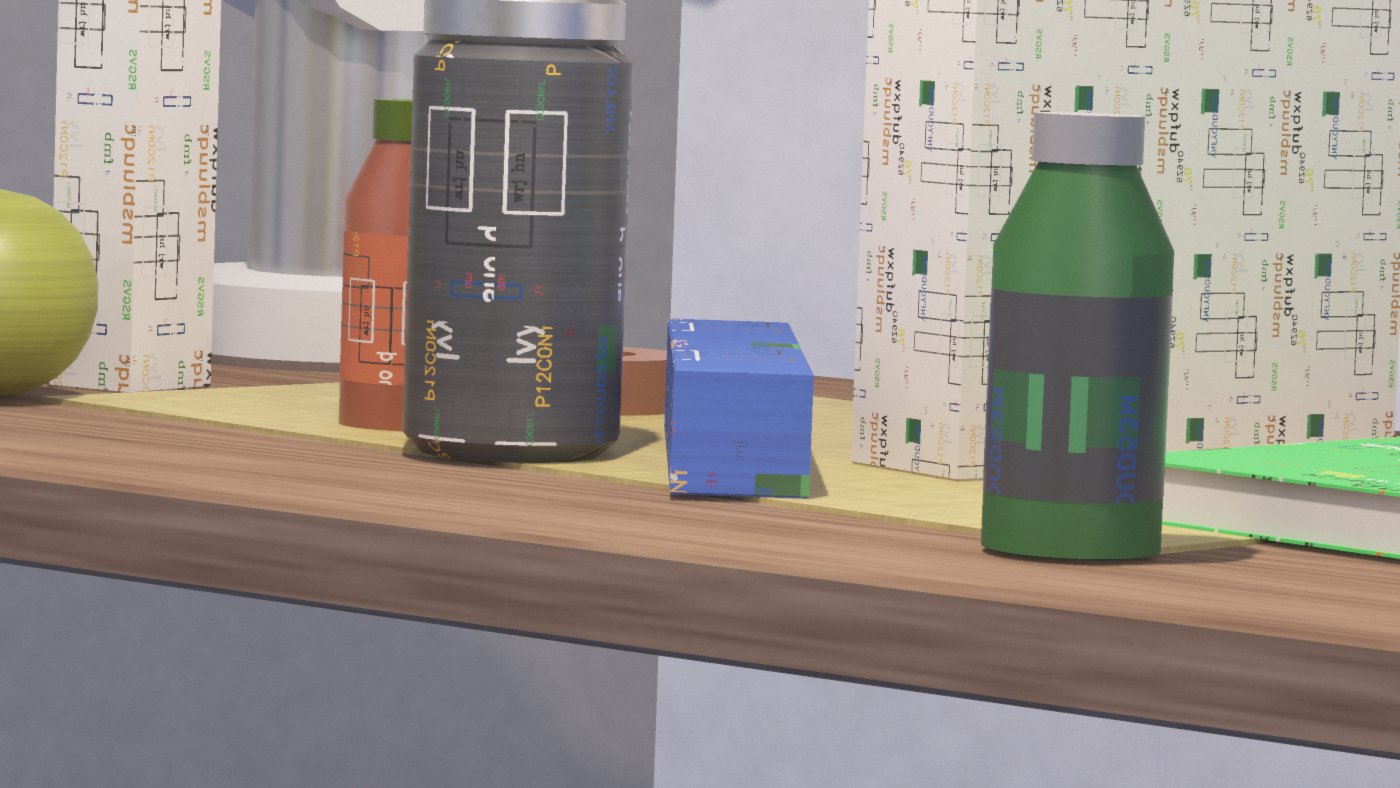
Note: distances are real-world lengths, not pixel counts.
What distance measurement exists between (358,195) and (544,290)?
12.2 cm

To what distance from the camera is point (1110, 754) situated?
201.8 cm

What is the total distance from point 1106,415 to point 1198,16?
265 mm

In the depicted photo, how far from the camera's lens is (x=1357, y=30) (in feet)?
4.887

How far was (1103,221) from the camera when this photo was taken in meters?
1.220

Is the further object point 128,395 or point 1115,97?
point 128,395

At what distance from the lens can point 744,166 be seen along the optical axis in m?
2.118

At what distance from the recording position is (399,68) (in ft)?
5.781

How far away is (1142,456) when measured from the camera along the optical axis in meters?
1.228

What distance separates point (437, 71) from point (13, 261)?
0.202 metres

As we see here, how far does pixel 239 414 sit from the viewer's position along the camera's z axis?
1.541m

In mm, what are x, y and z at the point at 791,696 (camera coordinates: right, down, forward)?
(42, 140, 2117)

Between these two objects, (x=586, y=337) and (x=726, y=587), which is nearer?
(x=726, y=587)

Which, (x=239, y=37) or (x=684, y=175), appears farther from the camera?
(x=239, y=37)

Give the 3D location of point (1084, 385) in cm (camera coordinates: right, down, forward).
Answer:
(10.2, -0.2, 121.9)

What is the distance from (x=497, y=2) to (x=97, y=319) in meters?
0.284

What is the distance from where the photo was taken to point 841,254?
2089 mm
